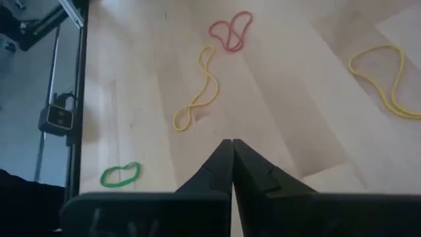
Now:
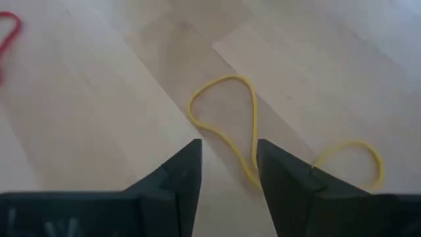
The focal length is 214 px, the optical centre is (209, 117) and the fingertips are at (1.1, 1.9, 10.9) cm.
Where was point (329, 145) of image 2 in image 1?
out of view
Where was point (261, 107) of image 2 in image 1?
[406, 65]
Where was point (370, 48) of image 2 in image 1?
out of view
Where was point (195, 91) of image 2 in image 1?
[356, 54]
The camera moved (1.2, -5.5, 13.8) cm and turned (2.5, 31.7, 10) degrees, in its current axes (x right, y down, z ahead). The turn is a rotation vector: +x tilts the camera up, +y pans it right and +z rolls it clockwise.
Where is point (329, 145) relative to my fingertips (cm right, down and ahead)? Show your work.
Same point in image 1: out of view, so can't triangulate
Estimated depth ~ 13.1 cm
Right of the camera = (x - centre x) * depth / focal length = (329 - 209) * 13.1 / 214 = 7.3 cm
Down from the camera = (y - centre y) * depth / focal length = (145 - 117) * 13.1 / 214 = 1.7 cm
From the fingertips = (right, down, depth) - fingertips = (7.3, 1.7, 13.1) - (1.1, 1.9, 10.9) = (6.2, -0.2, 2.2) cm
Between the fingers? no
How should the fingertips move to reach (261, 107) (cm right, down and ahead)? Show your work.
Same point in image 1: (406, 65)
Lens distortion: small
With the camera's turn undone = (406, 65) rotated by (-2.5, -31.7, -10) degrees = (242, 70)
Parallax in y = 70 - 107 = -37 px
Pixels from centre = 70 - 117 = -47 px
Depth = (focal length * move down - pixels from centre * move ahead) / parallax = (214 * (-5.5) - (-47) * 13.8) / (-37) = (-1177 - (-648.6)) / (-37) = -528.4 / (-37) = 14.3 cm
Right of the camera = (x - centre x) * depth / focal length = (261 - 209) * 14.3 / 214 = 3.5 cm
Down from the camera = (y - centre y) * depth / focal length = (107 - 117) * 14.3 / 214 = -0.7 cm
From the fingertips = (right, down, depth) - fingertips = (3.5, -0.7, 14.3) - (1.1, 1.9, 10.9) = (2.4, -2.6, 3.4) cm
Between the fingers? no
